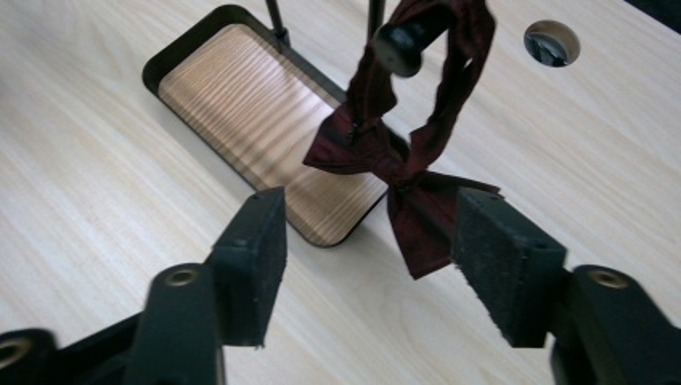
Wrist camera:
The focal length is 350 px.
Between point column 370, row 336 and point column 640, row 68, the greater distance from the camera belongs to point column 640, row 68.
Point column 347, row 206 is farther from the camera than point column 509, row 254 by 18.5 cm.
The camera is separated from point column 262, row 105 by 28.0 cm.
